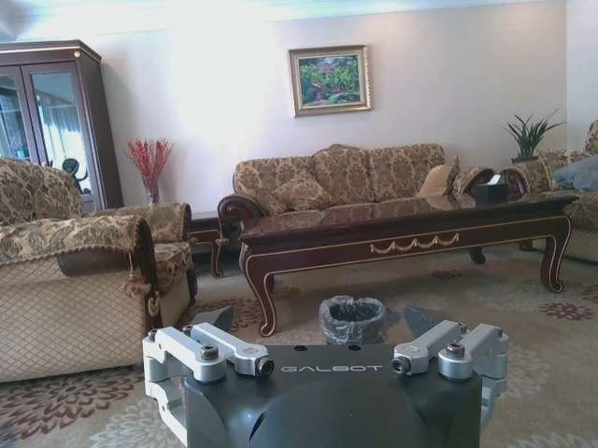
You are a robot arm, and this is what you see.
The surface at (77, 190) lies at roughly 221 cm from the camera.
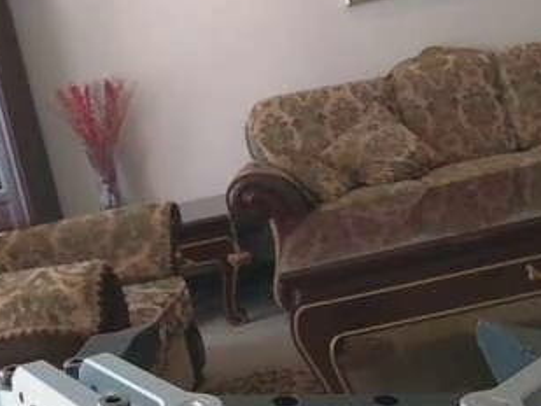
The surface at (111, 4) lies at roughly 374 cm from the camera.
